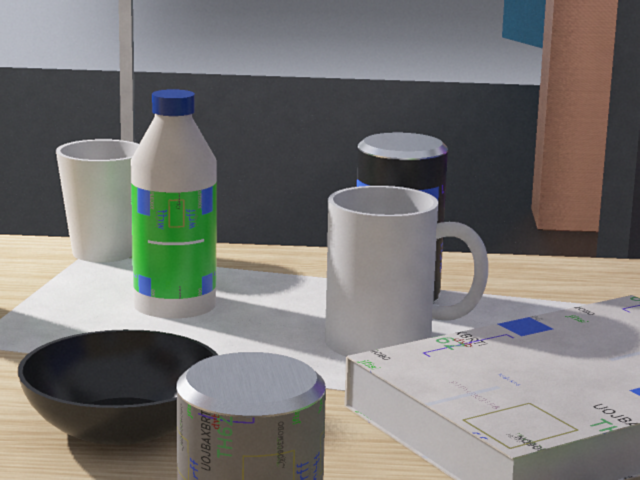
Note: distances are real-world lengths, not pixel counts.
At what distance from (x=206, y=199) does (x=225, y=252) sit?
0.171 metres

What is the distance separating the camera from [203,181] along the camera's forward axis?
40.56 inches

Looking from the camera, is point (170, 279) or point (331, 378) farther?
point (170, 279)

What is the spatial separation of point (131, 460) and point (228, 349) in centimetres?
17.7

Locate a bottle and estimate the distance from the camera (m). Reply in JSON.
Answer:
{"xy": [173, 213], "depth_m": 1.026}

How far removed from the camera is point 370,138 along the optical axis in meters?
1.074

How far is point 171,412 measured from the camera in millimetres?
822

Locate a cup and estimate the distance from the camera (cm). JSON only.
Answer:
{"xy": [98, 198], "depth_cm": 114.4}

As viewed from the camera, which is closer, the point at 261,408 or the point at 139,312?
the point at 261,408

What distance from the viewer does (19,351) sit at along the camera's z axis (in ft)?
3.228

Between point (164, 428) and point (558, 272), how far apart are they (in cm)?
45.1

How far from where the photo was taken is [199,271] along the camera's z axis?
1.048 metres

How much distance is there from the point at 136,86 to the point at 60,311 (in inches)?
170.05

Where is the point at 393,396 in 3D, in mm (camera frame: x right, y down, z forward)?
(44, 93, 863)

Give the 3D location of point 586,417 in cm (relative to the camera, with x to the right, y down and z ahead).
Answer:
(15.0, 10.0, 81.9)

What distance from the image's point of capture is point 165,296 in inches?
41.16

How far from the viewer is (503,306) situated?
1.091 m

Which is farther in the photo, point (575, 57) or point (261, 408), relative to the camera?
point (575, 57)

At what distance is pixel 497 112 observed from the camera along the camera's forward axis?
16.498 ft
